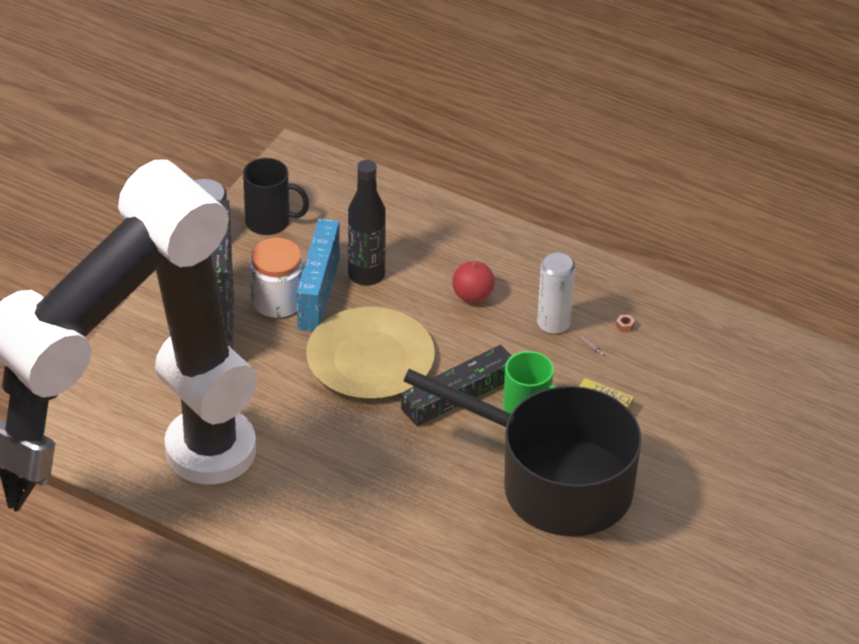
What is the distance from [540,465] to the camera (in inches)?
153.92

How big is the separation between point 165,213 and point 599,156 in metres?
2.019

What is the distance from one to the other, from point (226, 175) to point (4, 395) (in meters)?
0.734

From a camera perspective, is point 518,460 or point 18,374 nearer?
point 18,374

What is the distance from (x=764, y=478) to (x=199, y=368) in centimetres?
87.1

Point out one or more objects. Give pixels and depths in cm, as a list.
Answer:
- bottle (366, 229): 409.7 cm
- box (459, 378): 398.7 cm

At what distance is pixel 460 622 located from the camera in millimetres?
3699

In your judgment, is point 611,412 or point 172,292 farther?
point 611,412

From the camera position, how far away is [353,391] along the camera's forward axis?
13.117ft

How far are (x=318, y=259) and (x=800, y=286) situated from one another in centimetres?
134.7

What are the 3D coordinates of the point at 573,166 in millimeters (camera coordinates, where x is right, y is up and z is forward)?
(296, 320, 5341)

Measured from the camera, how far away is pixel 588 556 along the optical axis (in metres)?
3.790

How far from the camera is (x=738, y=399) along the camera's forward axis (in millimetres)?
4020

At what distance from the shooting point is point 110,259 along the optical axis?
3.520 meters

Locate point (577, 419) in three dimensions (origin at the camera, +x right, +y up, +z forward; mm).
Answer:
(224, -148, 3919)

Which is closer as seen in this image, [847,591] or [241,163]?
[847,591]

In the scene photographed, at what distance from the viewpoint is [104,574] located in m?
4.553

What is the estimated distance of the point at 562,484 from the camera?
373.5cm
